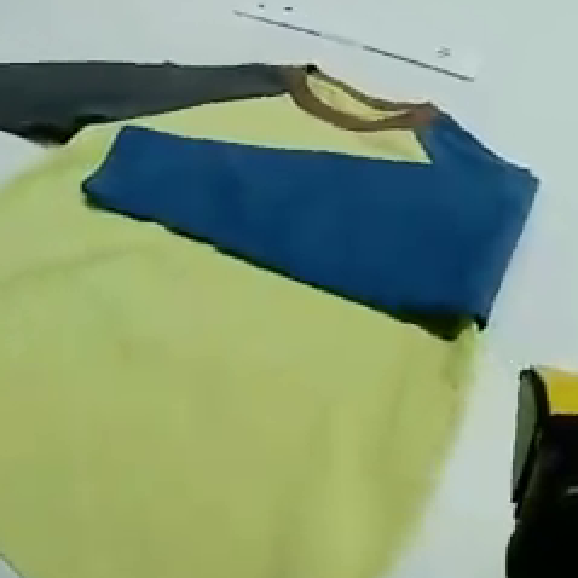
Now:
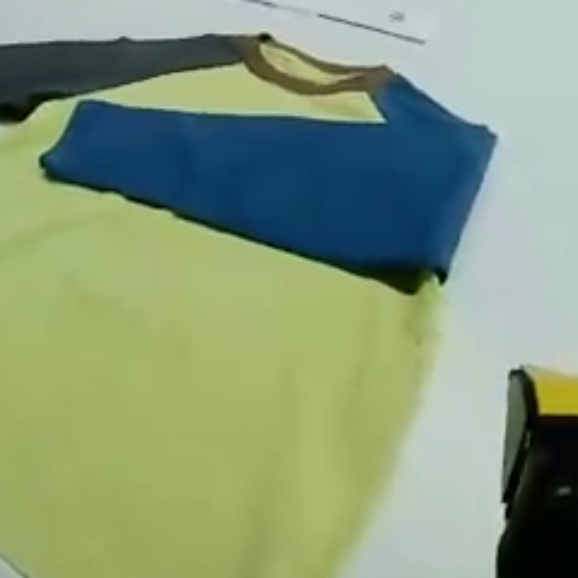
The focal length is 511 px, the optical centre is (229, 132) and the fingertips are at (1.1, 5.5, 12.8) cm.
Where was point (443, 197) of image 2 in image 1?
[486, 241]
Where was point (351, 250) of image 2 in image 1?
[392, 293]
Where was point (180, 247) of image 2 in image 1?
[220, 282]
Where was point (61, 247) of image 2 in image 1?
[101, 276]
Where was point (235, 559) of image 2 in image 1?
out of view
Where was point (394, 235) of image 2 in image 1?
[435, 279]
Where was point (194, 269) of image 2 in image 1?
[234, 305]
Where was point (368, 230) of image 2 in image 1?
[410, 274]
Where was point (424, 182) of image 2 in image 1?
[467, 225]
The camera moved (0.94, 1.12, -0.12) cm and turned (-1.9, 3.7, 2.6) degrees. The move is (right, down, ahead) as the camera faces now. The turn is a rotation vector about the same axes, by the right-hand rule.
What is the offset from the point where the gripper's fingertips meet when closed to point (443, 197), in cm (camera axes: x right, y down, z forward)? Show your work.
In image 1: (486, 241)
Lens distortion: too large to triangulate
Depth ≈ 30.7 cm
Right of the camera ≈ 13.8 cm
Down from the camera ≈ 4.1 cm
From the fingertips = (right, down, depth) - fingertips = (13.8, 4.1, 30.7) - (1.1, 5.5, 12.8) = (12.7, -1.4, 17.9) cm
Between the fingers? no
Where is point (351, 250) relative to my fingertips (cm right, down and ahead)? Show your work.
In image 1: (392, 293)
Lens distortion: too large to triangulate
Depth ≈ 28.4 cm
Right of the camera ≈ 7.1 cm
Down from the camera ≈ 6.8 cm
From the fingertips = (right, down, depth) - fingertips = (7.1, 6.8, 28.4) - (1.1, 5.5, 12.8) = (6.0, 1.3, 15.6) cm
Between the fingers? no
